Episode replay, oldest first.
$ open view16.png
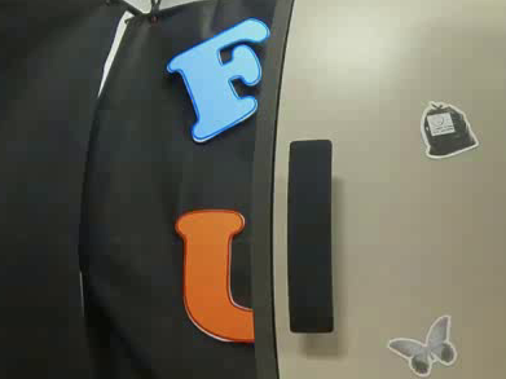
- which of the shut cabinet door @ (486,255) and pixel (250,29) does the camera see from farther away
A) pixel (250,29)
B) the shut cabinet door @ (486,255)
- A)
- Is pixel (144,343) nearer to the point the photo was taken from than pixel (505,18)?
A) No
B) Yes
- A)
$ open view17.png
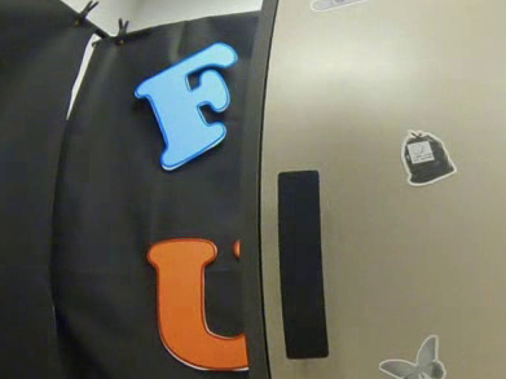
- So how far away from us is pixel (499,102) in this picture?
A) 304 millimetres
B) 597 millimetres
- A)
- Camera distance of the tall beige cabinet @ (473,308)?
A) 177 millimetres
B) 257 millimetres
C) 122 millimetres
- B)
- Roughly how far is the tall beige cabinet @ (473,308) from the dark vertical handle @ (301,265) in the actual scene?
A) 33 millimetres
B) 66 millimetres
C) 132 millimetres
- C)
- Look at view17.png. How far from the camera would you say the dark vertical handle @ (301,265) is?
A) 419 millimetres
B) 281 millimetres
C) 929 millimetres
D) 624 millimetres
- B)
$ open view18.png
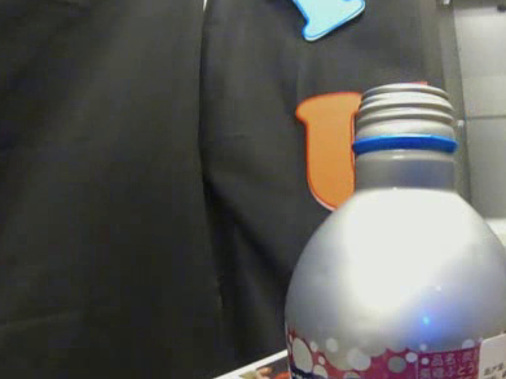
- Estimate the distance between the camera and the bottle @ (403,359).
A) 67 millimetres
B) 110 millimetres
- A)
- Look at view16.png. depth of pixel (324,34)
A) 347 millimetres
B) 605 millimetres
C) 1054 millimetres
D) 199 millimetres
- A)
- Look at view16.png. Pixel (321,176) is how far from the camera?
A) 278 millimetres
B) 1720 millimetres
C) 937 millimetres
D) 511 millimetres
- A)
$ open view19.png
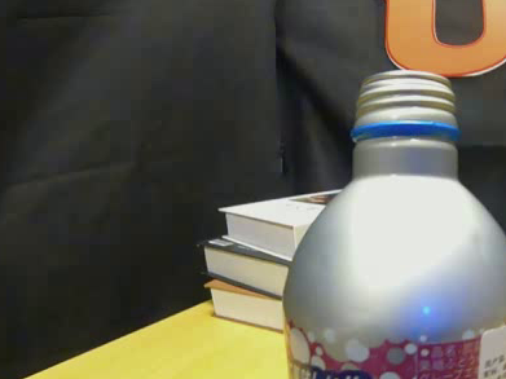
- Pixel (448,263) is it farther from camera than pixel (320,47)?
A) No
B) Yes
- A)
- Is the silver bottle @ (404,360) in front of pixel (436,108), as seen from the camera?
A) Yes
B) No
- A)
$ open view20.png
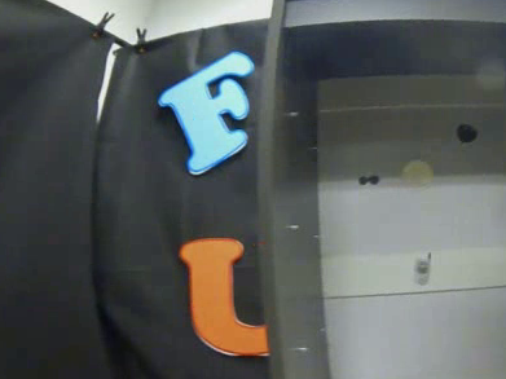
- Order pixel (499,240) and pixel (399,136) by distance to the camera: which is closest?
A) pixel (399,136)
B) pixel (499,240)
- B)
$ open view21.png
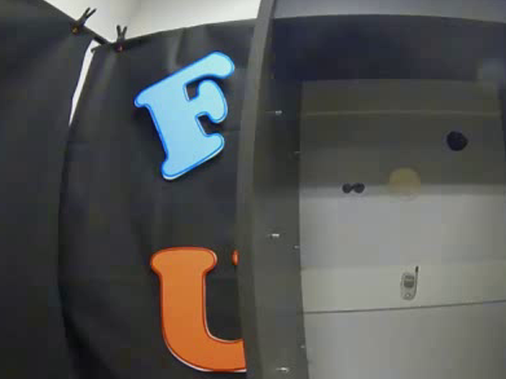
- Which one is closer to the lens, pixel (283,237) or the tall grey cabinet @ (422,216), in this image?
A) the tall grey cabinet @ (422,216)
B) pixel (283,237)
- B)
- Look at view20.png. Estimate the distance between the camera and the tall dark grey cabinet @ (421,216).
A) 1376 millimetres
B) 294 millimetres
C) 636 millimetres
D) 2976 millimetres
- C)
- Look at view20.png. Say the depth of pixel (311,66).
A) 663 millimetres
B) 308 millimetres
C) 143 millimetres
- A)
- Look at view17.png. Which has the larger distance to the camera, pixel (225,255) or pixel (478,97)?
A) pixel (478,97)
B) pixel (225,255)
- B)
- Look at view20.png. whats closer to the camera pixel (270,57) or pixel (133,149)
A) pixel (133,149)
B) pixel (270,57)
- B)
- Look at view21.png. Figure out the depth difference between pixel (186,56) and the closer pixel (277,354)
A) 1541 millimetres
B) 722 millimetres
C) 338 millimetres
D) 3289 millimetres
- B)
